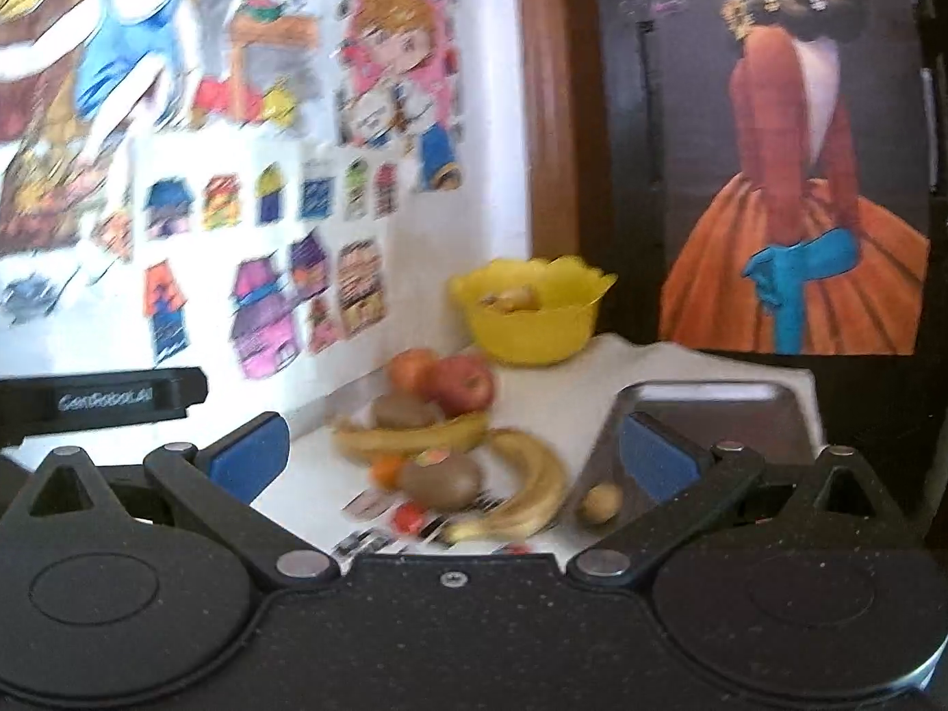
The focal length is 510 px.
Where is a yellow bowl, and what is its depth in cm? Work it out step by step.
Pixel: (531, 318)
Opposite edges: (459, 315), (598, 309)
Span in pixels = sqrt((598 - 459)^2 + (315 - 309)^2) = 139 px
True span ≈ 18.5 cm
Depth = focal length * true span / span in pixels = 510 * 18.5 / 139 = 67.9 cm
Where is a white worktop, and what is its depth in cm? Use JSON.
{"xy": [558, 390], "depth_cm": 60.2}
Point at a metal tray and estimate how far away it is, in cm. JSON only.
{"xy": [750, 417], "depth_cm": 46.3}
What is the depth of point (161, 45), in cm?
33.6
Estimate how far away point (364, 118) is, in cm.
56.3
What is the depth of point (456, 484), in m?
0.364
